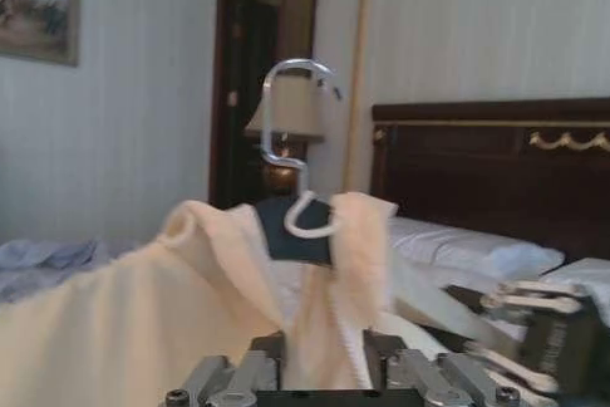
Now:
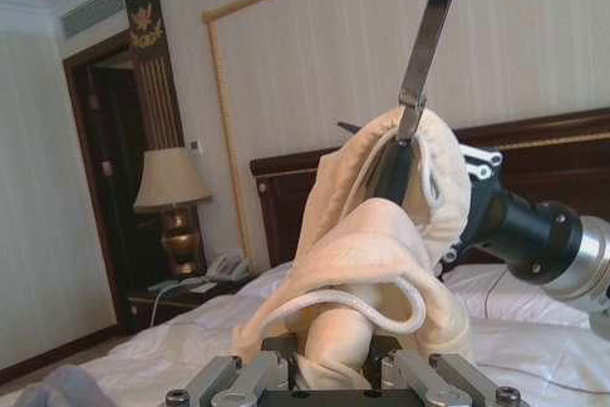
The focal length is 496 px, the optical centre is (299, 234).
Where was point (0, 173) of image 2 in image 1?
[135, 79]
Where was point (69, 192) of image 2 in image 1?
[193, 114]
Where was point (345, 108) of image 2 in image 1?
[493, 62]
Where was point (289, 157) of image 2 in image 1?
[415, 107]
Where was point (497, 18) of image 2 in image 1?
out of view
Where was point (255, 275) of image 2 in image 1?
hidden
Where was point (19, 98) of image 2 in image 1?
[169, 12]
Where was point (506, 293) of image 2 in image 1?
out of view
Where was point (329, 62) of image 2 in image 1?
[488, 4]
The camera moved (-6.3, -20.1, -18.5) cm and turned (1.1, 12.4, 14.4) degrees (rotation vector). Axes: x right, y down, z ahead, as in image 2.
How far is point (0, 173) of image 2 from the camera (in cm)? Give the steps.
In image 1: (135, 79)
Lens distortion: small
Without the rotation = (135, 79) rotated by (-1.1, -12.4, -14.4) degrees = (-31, 137)
Shift in y = 137 − 173 = -36 px
Pixels from centre = 137 − 234 = -97 px
Depth = (focal length × move down − pixels from centre × move ahead) / shift = (496 × (-20.1) − (-97) × (-18.5)) / (-36) = (-9969.6 − 1794.5) / (-36) = -11764.1 / (-36) = 326.8 cm
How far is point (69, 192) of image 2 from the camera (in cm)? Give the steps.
In image 1: (193, 114)
Lens distortion: small
Without the rotation = (193, 114) rotated by (-1.1, -12.4, -14.4) degrees = (47, 161)
Shift in y = 161 − 192 = -31 px
Pixels from centre = 161 − 234 = -73 px
Depth = (focal length × move down − pixels from centre × move ahead) / shift = (496 × (-20.1) − (-73) × (-18.5)) / (-31) = (-9969.6 − 1350.5) / (-31) = -11320.1 / (-31) = 365.2 cm
